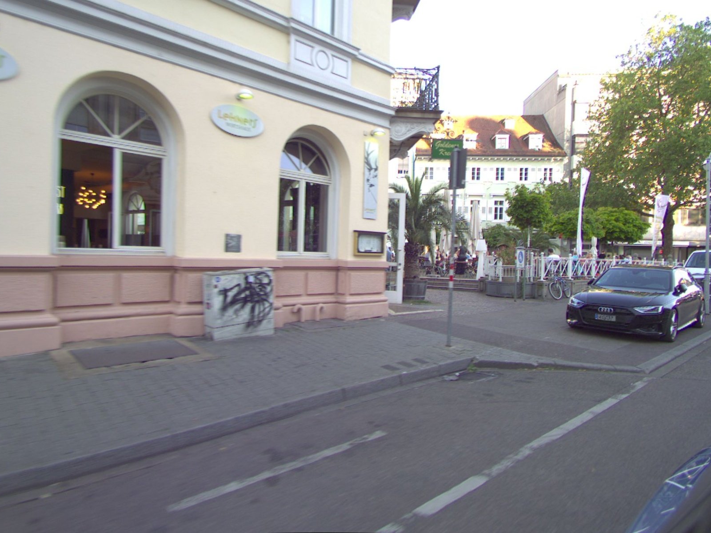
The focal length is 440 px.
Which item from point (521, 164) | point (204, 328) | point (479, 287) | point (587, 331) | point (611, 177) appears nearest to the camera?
point (204, 328)

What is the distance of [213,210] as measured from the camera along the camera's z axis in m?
7.12

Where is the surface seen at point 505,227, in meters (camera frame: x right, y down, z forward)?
(10.85, -2.77, 32.96)

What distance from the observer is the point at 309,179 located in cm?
905

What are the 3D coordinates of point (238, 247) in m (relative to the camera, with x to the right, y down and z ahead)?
(-2.02, -0.31, 7.45)

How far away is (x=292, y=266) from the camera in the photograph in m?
8.65

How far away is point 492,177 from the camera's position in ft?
152

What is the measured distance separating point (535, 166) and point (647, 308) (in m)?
40.4

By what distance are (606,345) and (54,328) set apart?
28.4 ft

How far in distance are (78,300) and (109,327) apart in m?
0.56

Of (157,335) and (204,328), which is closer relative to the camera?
(157,335)

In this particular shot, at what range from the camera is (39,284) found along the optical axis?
545cm

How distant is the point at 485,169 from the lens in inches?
1801

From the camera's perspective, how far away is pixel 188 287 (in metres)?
6.86

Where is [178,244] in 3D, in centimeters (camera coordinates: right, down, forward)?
(-288, -34, 696)

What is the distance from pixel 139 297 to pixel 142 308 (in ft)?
0.61

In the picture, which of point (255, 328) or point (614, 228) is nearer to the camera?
point (255, 328)

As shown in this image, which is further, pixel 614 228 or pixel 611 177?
pixel 611 177

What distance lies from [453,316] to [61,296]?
778 cm

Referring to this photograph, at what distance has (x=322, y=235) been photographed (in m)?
9.90

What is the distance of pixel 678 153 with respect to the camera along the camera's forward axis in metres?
26.0

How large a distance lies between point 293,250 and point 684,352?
23.0ft

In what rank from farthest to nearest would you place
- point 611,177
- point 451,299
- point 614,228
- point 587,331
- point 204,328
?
1. point 611,177
2. point 614,228
3. point 451,299
4. point 587,331
5. point 204,328
